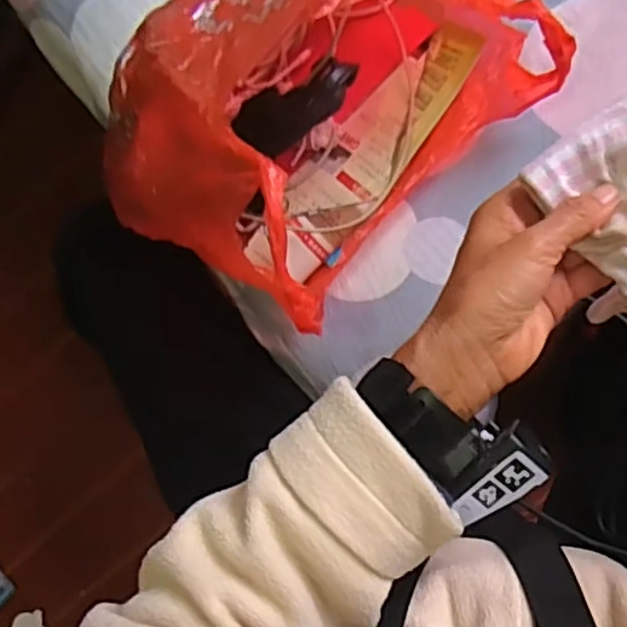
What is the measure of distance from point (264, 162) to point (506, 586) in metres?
0.252

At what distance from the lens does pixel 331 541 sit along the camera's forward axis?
0.297 m

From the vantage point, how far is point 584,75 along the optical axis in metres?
0.479

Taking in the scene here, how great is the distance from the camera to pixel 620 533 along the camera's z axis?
447mm

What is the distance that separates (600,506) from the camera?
459 millimetres

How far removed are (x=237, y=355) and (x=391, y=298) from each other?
138mm

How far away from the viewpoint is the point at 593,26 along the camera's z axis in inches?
19.17

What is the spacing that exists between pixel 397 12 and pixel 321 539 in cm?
39.3

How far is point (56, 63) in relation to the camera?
64.3 centimetres

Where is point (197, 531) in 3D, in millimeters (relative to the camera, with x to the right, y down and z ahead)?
(-50, 99, 317)

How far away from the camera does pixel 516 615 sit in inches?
13.09

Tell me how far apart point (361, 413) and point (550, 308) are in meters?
0.120

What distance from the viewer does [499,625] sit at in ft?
1.083

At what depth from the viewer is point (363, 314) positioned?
0.499m

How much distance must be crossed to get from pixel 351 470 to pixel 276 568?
0.053m

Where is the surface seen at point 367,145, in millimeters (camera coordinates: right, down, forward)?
(41, -118, 512)

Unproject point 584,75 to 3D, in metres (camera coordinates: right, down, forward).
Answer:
(0.189, -0.163, 0.479)

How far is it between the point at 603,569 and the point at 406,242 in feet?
0.836
